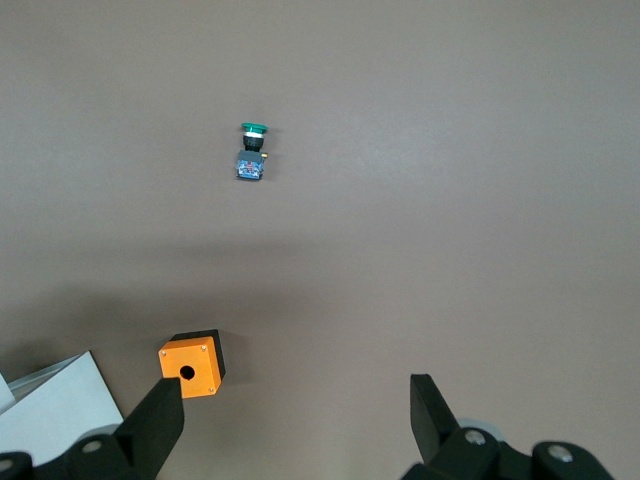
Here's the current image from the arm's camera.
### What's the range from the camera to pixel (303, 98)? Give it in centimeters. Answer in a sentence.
The estimated depth of pixel (303, 98) from the camera is 56.9 centimeters.

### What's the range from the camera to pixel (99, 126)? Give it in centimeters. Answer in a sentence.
The estimated depth of pixel (99, 126) from the camera is 57.3 centimeters.

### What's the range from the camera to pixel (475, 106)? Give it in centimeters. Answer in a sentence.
The estimated depth of pixel (475, 106) from the camera is 57.2 centimeters.

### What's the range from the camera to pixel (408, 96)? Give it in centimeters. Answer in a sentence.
The estimated depth of pixel (408, 96) from the camera is 56.9 centimeters.

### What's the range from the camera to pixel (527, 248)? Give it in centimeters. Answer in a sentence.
The estimated depth of pixel (527, 248) from the camera is 60.4 centimeters.

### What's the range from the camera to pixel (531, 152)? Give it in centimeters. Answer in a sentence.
The estimated depth of pixel (531, 152) from the camera is 58.2 centimeters.

